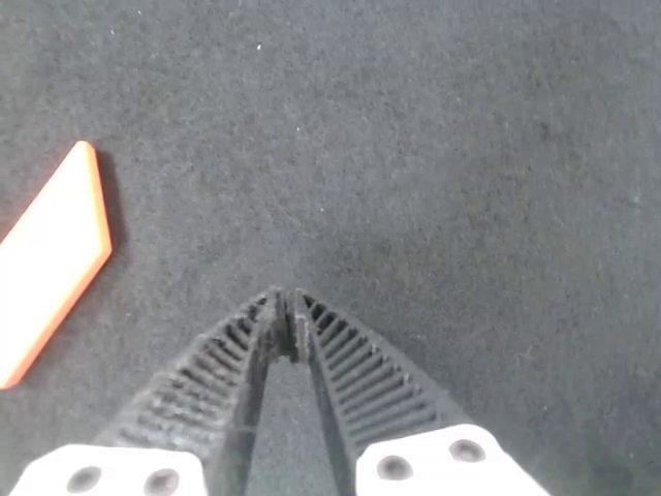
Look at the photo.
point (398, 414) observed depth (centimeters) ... 9
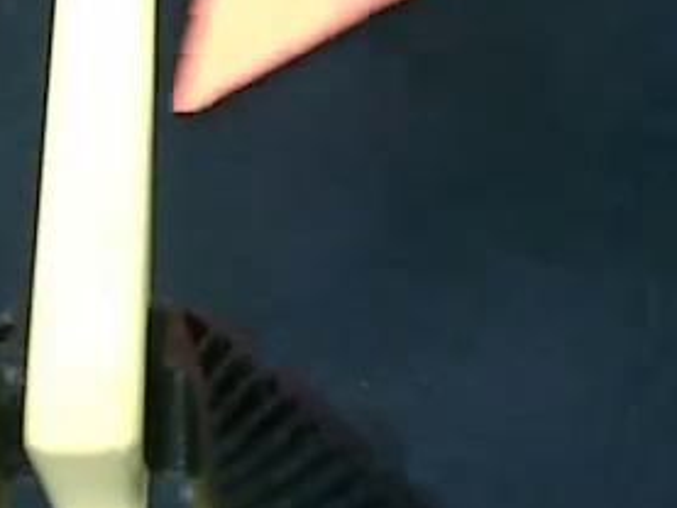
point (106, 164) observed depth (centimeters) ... 12
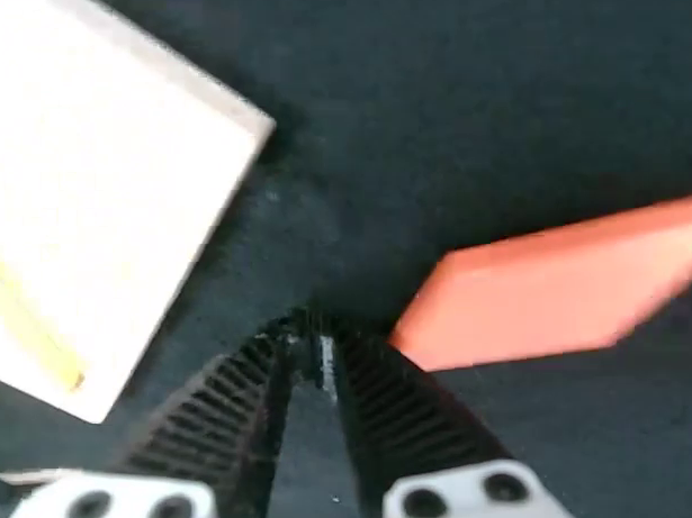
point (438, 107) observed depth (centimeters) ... 9
